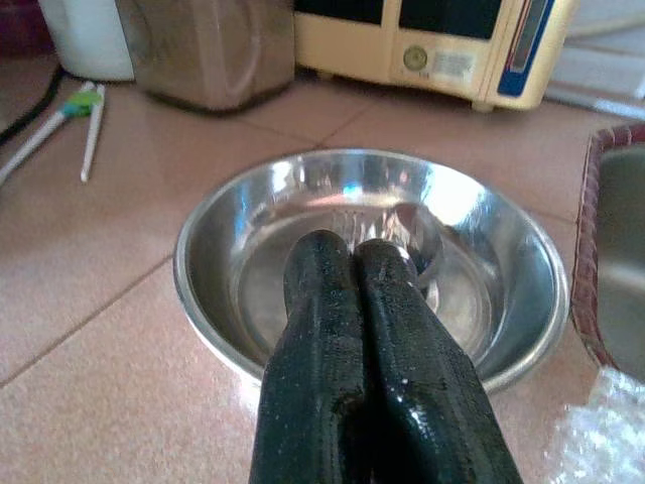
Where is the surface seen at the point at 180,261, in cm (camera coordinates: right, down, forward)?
(-5.7, 0.8, 16.0)

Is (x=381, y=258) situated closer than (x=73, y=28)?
Yes

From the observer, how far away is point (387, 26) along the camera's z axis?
32.9 centimetres

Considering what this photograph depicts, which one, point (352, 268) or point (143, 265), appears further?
point (143, 265)

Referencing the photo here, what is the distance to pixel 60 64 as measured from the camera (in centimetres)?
39.5

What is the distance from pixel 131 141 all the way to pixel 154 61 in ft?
0.251

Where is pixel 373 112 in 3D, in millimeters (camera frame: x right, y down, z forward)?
(42, -112, 357)

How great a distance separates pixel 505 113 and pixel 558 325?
278 mm

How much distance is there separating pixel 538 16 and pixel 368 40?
128 millimetres

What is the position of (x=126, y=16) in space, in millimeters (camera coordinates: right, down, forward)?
(-155, -174, 315)

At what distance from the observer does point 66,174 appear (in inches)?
10.38

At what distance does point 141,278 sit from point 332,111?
22.5 cm

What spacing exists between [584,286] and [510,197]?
8.1 centimetres

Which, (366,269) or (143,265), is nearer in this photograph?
(366,269)

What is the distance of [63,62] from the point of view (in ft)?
1.258

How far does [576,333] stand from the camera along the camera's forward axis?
7.28 inches

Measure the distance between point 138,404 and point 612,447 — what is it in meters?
0.159

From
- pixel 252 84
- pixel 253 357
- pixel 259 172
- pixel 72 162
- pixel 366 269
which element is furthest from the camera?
pixel 252 84

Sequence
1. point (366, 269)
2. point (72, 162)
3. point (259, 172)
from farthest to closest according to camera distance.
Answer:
point (72, 162), point (259, 172), point (366, 269)

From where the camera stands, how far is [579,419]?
0.422 feet

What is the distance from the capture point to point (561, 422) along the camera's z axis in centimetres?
12.9

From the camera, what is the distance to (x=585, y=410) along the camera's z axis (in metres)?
0.131

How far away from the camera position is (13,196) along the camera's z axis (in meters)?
0.245
